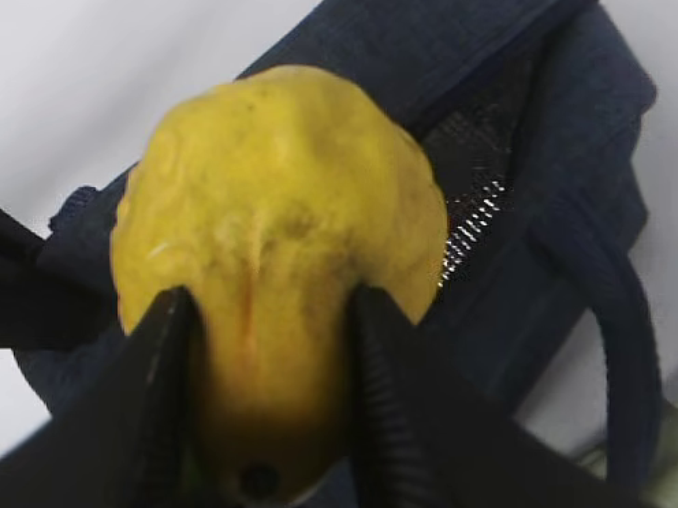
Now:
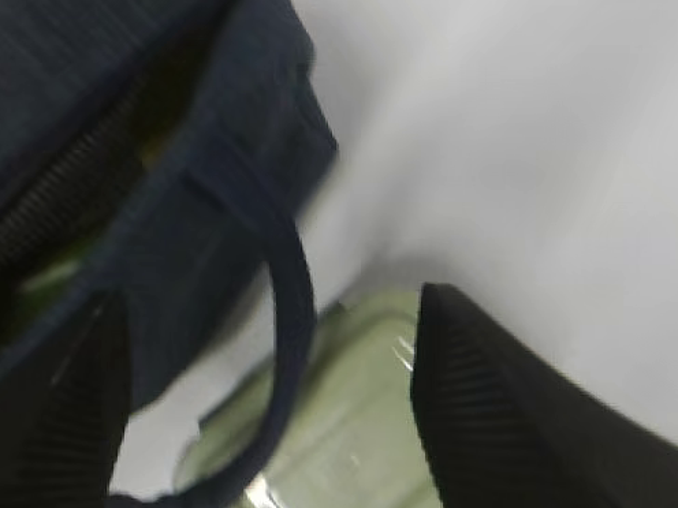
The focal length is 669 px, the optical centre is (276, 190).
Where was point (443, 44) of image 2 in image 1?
out of view
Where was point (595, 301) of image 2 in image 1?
out of view
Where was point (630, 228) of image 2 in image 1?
out of view
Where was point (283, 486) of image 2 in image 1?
out of view
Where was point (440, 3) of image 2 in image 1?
out of view
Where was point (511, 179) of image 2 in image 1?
out of view
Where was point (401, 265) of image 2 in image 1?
out of view
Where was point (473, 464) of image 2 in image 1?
on the gripper
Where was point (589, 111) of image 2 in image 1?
out of view
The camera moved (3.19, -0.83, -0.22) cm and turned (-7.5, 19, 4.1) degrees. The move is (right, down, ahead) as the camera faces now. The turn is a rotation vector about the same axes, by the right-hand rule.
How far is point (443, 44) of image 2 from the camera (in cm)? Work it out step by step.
Match in image 1: out of view, so can't triangulate
Depth ≈ 36.9 cm
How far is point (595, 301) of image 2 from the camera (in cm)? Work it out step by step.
Match in image 1: out of view, so can't triangulate
Depth ≈ 33.3 cm
